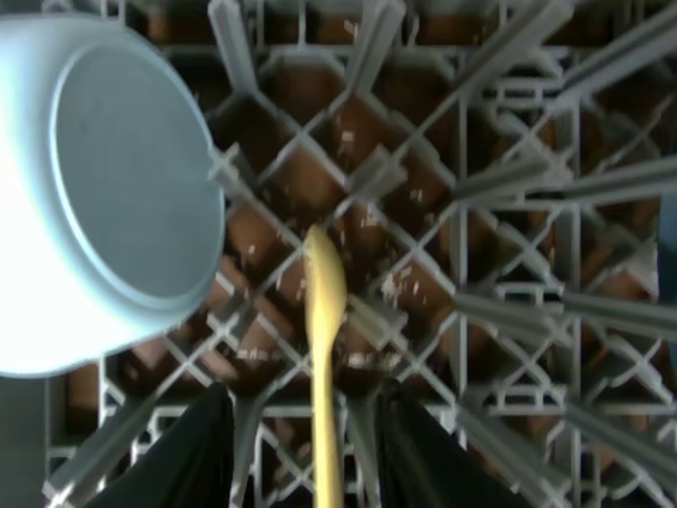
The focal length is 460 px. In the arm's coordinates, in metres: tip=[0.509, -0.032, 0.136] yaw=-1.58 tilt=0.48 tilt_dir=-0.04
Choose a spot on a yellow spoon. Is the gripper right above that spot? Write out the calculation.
Yellow spoon: pixel (325, 297)
Where the gripper would land: (291, 336)
Offset right in the image ≈ 0.014 m
Offset up in the image ≈ 0.021 m
Image right, in the arm's axes = (cos(yaw), sin(yaw)) = (cos(-1.58), sin(-1.58)) = (-0.009, -1.000)
Image up, in the arm's axes = (-sin(yaw), cos(yaw)) = (1.000, -0.009)
Move = offset right × image right + offset up × image up = 0.014 × (-0.009, -1.000) + 0.021 × (1.000, -0.009) = (0.021, -0.014) m
Target = tip + move = (0.509, -0.032) + (0.021, -0.014) = (0.530, -0.046) m
Length of the move = √(0.021² + (-0.014)²) = 0.025 m
Lined up (within 0.02 m)? 0.025 ≥ 0.02, so no
